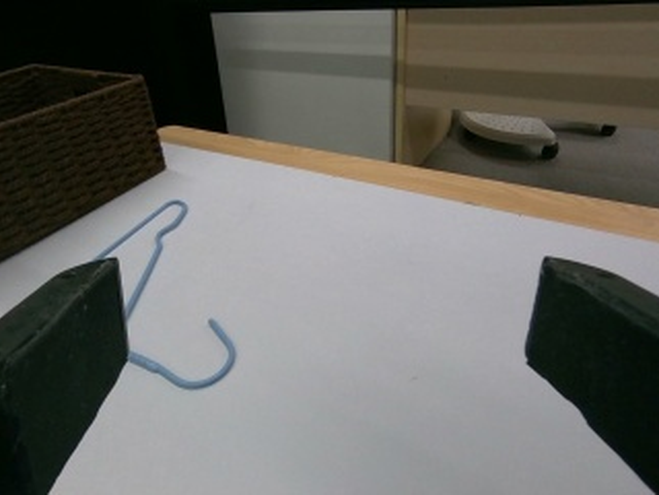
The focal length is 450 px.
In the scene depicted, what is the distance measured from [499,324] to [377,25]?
1.302 meters

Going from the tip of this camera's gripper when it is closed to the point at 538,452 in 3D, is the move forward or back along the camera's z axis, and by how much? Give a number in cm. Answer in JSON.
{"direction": "forward", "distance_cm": 13.4}

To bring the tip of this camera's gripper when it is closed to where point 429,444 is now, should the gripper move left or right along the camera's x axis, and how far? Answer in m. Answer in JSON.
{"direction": "right", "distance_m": 0.057}

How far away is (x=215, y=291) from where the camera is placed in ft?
1.204

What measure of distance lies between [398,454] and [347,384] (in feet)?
0.177

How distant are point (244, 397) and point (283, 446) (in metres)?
0.044

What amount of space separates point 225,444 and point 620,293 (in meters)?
0.233

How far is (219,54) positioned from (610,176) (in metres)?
1.492

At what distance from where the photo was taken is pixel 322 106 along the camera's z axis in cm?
162.3

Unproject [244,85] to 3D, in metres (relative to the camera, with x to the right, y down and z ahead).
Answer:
(-0.335, -0.630, 1.717)

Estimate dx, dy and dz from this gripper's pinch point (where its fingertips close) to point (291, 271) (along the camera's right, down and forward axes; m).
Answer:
(-0.031, 0.014, 0.271)

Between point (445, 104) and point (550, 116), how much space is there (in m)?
0.303

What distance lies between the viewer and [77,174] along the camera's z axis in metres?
0.462

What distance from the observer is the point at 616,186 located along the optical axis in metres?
1.603

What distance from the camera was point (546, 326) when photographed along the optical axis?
92 mm

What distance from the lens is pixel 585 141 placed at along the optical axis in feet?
6.223

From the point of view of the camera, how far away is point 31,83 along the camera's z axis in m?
0.609

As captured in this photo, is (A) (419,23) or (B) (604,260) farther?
(A) (419,23)

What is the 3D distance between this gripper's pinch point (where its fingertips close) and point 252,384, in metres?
0.202

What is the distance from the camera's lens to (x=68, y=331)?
0.069m

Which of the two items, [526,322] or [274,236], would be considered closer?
[526,322]

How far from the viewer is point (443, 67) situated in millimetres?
1409

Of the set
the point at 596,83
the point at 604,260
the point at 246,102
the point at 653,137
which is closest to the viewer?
the point at 604,260

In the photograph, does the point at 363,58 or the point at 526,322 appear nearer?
the point at 526,322

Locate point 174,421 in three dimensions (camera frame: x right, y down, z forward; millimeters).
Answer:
(-97, 108, 269)

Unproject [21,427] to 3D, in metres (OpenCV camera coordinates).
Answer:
(-0.042, 0.025, 0.057)

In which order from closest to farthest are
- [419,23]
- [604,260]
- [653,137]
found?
[604,260] → [419,23] → [653,137]
